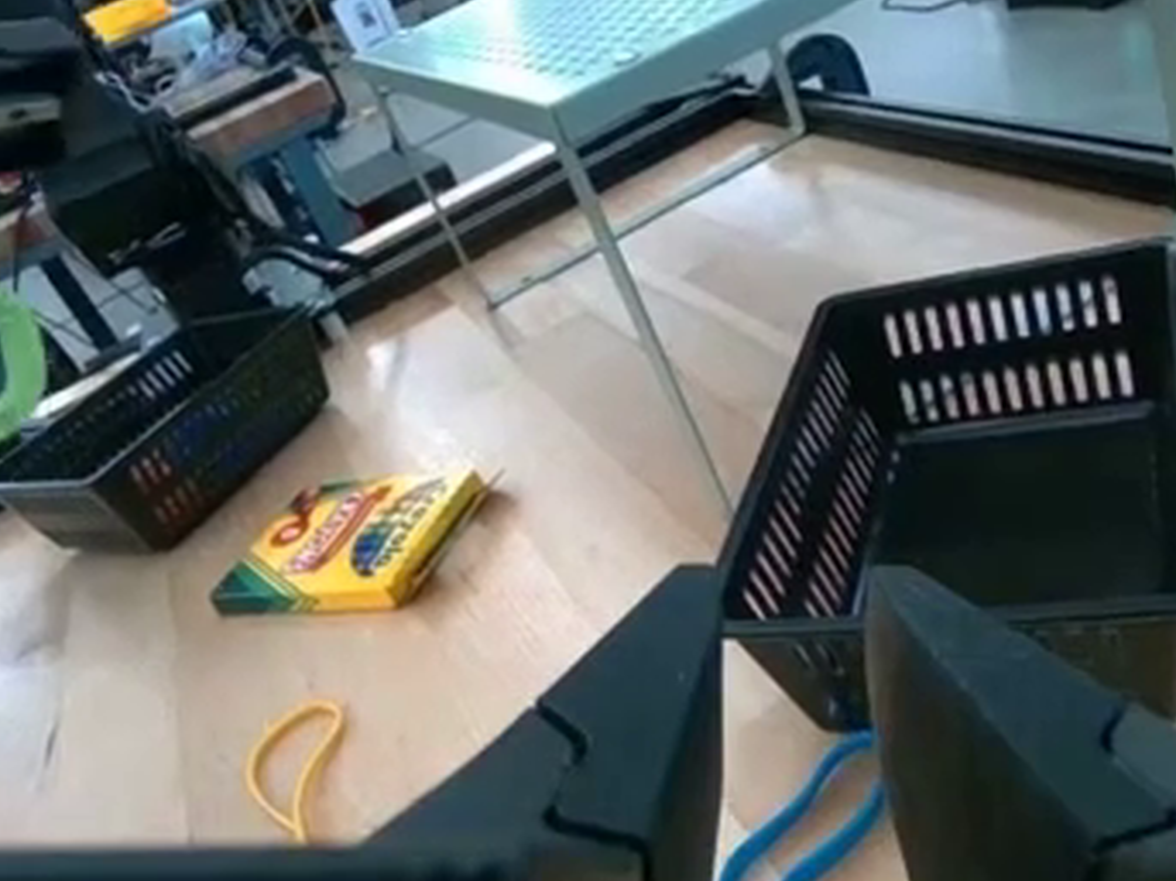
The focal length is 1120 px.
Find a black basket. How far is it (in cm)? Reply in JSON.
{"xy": [114, 481], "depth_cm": 50.3}
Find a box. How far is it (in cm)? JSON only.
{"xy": [344, 553], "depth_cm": 43.9}
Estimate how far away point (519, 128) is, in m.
0.338
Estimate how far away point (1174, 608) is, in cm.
21.4
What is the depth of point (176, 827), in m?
0.353
